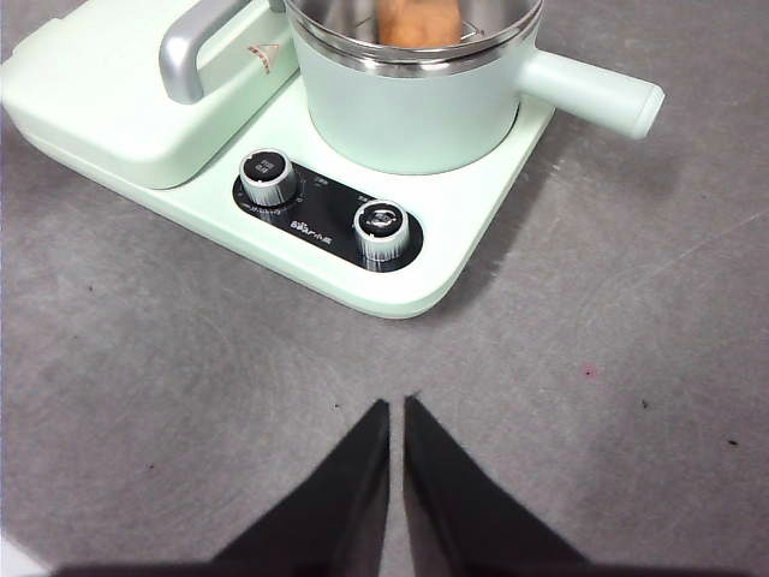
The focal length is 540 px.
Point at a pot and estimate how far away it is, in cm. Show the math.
Location: (401, 111)
Opposite edges: (306, 87), (657, 87)
Size in the image = 657 - 306 = 351 px
Real size: about 20.9 cm
Distance = focal length * real size / size in the image = 540 * 20.9 / 351 = 32.2 cm
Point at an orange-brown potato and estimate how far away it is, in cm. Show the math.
Location: (410, 23)
Opposite edges: (379, 24), (460, 24)
Size in the image = 460 - 379 = 81 px
Real size: about 5.2 cm
Distance = focal length * real size / size in the image = 540 * 5.2 / 81 = 34.7 cm
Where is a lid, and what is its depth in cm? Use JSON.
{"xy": [84, 89], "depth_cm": 36.4}
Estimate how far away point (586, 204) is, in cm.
41.7
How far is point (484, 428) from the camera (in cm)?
33.2
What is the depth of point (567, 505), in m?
0.309
